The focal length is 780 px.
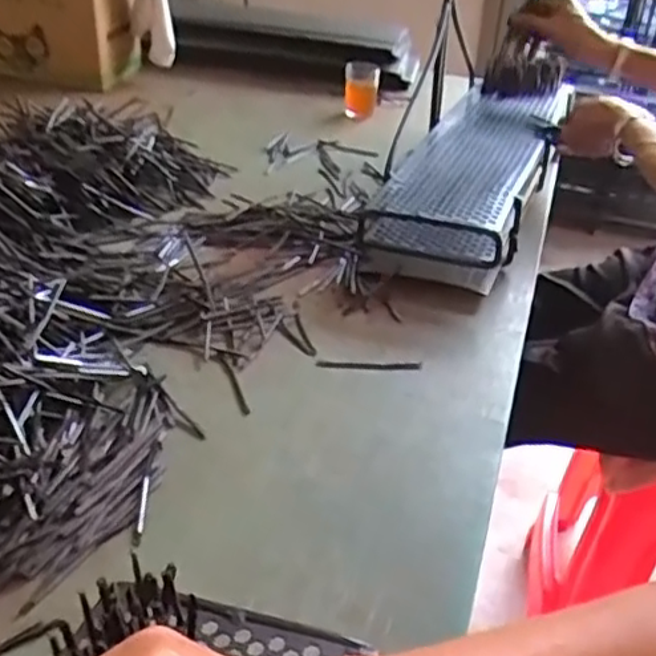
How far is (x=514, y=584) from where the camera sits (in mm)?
1270

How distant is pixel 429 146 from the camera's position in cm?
103.8

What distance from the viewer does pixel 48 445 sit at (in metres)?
0.583

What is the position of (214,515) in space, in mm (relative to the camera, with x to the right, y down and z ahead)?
(-80, 133, 552)

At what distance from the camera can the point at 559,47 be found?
121.2cm

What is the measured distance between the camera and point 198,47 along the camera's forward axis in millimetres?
1498

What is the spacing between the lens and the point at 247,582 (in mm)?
495

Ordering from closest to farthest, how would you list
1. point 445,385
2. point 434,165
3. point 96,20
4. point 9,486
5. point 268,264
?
point 9,486, point 445,385, point 268,264, point 434,165, point 96,20

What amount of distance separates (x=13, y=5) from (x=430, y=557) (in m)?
1.241

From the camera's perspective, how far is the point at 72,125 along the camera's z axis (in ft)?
3.262

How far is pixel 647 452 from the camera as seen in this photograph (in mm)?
842

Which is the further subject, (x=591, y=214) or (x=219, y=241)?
(x=591, y=214)

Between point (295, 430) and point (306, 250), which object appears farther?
point (306, 250)

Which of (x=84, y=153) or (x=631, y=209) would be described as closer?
(x=84, y=153)

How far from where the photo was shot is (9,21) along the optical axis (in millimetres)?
1372

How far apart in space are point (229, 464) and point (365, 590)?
15.9 centimetres

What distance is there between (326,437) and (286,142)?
2.336 ft

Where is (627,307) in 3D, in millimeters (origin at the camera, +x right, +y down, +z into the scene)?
(363, -25, 940)

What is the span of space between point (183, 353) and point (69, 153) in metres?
0.335

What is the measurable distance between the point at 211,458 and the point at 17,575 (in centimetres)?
16.0

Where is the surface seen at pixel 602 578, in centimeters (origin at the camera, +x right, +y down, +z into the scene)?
(34.1, 31.1, 95.3)

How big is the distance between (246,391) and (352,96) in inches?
32.14

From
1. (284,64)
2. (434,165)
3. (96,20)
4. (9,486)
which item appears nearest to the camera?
(9,486)
